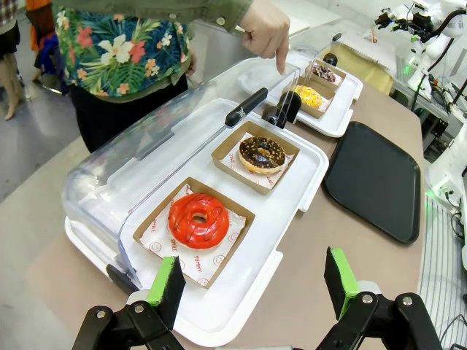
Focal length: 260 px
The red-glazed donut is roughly nine centimetres across.
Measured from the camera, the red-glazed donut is thirty-seven centimetres away.
